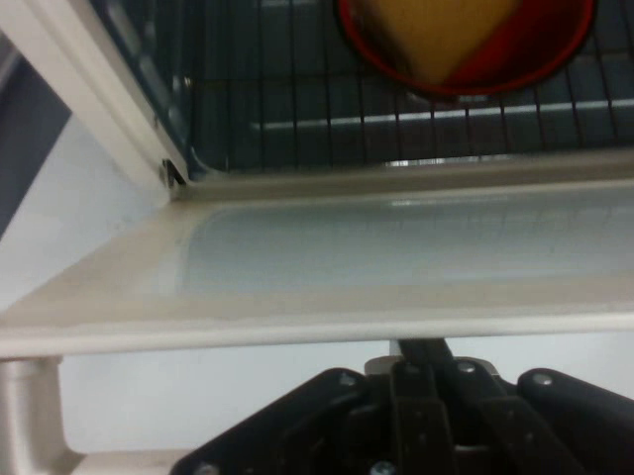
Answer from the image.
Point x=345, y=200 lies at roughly 39 centimetres from the camera.
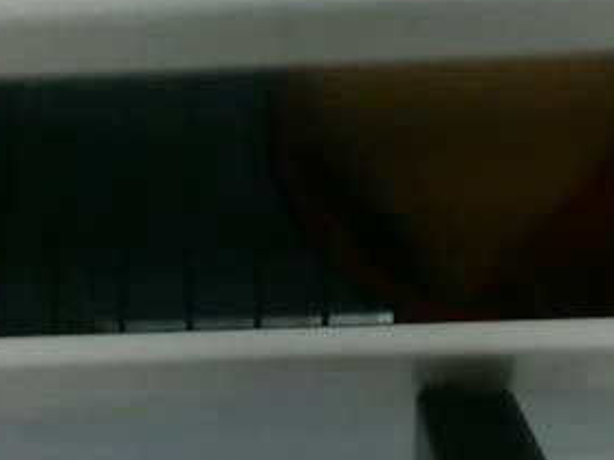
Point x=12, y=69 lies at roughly 20 centimetres from the camera.
